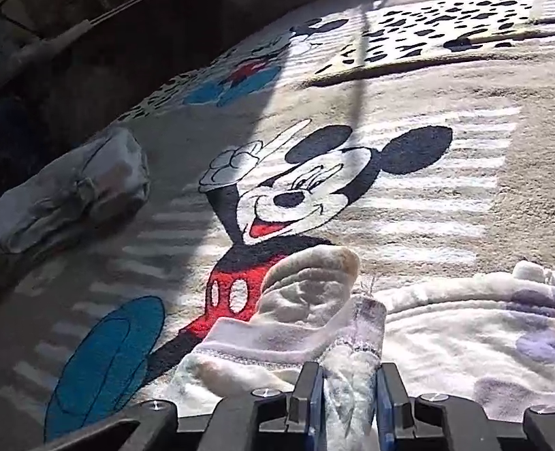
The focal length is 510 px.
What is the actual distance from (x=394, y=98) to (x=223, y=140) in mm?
196

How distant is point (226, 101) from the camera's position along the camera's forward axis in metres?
0.689

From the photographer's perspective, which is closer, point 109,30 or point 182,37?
point 109,30

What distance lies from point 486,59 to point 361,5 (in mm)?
540

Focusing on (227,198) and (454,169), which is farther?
(227,198)

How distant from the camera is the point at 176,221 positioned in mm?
425

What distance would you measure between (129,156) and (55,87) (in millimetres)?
934

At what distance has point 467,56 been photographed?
0.463m

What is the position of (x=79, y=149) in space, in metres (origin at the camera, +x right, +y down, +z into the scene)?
(-0.235, -0.090, 0.564)

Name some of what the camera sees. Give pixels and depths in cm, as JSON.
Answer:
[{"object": "cartoon-mouse blanket", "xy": [526, 120], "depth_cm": 32.5}]

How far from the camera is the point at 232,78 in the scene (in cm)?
77.7

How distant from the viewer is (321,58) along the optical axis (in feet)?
2.219

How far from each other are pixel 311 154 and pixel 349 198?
10.5 cm

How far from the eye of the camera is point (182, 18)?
1.506m

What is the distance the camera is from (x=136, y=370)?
27.9 cm

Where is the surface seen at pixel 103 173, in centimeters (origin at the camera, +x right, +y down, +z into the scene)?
(-17.6, -5.3, 48.9)

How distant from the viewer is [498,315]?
183mm

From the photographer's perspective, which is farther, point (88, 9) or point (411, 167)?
point (88, 9)
